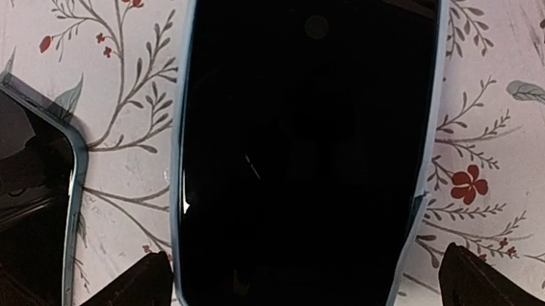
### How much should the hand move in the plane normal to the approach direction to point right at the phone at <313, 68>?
right by 0.2 centimetres, up by 5.7 centimetres

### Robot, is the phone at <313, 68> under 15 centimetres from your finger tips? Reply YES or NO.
YES

